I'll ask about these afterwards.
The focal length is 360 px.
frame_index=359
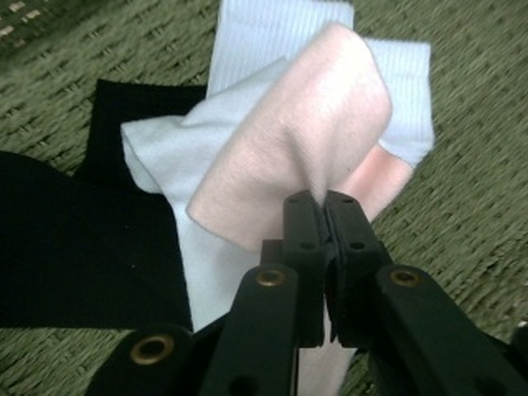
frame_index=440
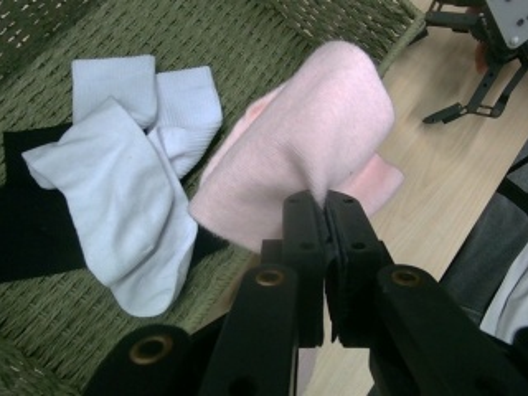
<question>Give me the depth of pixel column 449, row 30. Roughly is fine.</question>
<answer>40 cm</answer>
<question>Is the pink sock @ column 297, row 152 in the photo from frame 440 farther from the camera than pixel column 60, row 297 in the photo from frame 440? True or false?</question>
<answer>false</answer>
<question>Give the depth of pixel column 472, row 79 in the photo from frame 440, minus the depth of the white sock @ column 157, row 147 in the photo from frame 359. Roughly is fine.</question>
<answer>24 cm</answer>
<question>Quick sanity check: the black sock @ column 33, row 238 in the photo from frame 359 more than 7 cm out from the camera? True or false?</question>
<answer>true</answer>
